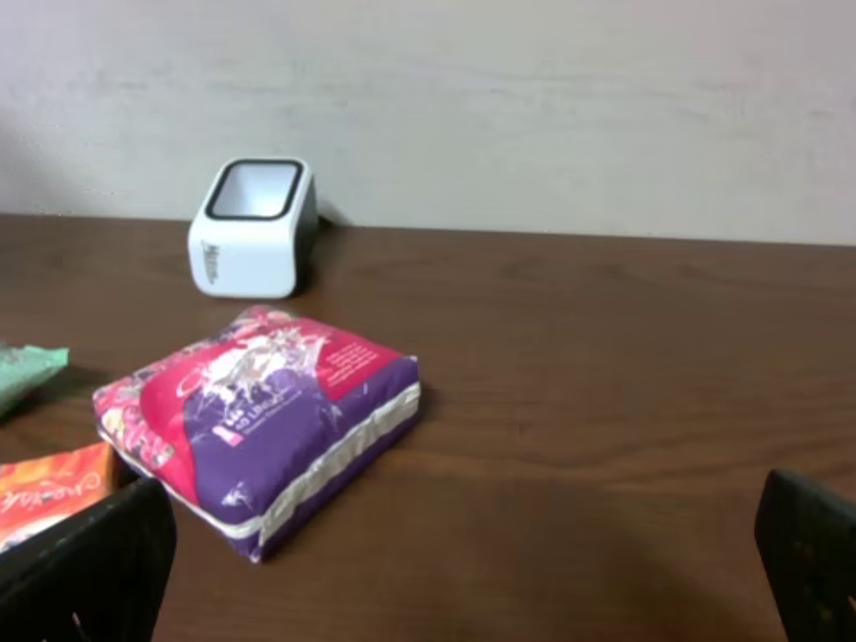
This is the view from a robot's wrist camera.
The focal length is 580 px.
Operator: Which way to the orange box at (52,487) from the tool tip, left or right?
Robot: left
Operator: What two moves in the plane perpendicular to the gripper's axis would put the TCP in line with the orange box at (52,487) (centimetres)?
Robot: left: 19 cm, then down: 11 cm
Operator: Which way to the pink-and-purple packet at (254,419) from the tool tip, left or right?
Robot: left
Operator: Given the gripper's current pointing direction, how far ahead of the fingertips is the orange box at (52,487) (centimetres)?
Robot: 14 cm
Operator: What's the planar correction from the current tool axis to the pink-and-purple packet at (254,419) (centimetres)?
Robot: left: 10 cm, then down: 8 cm
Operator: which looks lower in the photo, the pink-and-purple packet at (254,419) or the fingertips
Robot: the fingertips
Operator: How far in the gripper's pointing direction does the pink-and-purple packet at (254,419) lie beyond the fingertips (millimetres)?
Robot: 153 mm
